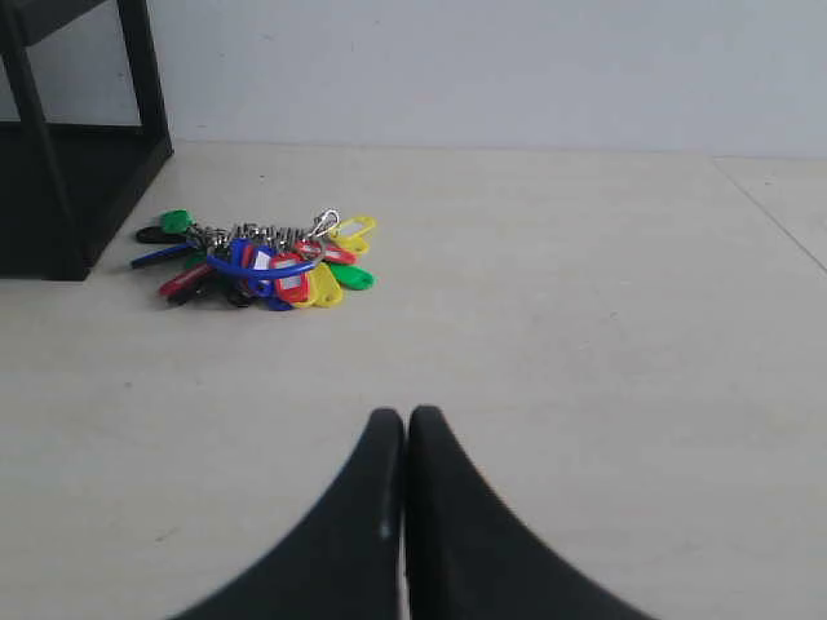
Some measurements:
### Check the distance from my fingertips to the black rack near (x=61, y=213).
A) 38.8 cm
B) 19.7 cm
A) 38.8 cm

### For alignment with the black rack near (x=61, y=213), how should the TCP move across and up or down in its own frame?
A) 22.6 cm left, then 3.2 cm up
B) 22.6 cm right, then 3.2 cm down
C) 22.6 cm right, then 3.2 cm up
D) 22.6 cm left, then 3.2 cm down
D) 22.6 cm left, then 3.2 cm down

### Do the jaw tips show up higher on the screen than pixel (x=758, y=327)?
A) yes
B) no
B) no

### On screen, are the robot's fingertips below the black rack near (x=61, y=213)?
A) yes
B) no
A) yes

